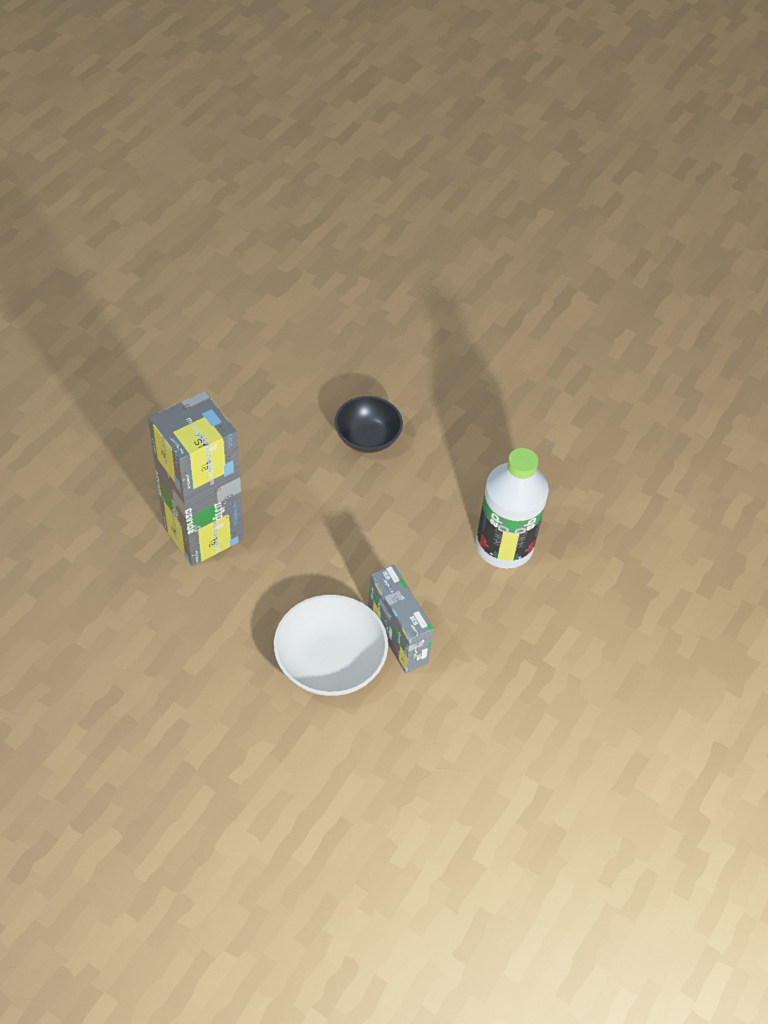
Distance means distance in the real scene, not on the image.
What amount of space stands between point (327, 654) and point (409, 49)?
1.031 metres

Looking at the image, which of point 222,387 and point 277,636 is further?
point 222,387

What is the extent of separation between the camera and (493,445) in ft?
5.277

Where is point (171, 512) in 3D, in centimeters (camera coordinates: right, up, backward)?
(-22.7, -0.1, -145.8)

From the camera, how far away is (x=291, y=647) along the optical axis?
1428mm

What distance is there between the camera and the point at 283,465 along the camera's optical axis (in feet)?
5.171

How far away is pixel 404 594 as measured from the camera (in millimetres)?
1398

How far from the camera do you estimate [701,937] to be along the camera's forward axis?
1.284m

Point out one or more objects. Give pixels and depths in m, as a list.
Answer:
- bowl (368, 423): 1.613 m
- bottle (512, 511): 1.422 m

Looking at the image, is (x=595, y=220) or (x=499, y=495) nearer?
(x=499, y=495)

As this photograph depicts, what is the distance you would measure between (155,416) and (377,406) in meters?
0.332

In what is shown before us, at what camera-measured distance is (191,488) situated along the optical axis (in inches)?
54.37

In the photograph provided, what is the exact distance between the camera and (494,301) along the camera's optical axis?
1.742 m

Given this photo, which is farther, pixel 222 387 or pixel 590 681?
pixel 222 387

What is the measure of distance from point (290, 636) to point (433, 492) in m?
0.255

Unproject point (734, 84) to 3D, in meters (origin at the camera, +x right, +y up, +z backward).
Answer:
(0.518, 0.632, -2.020)

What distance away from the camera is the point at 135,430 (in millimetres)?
1594

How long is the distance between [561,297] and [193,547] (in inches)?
23.87
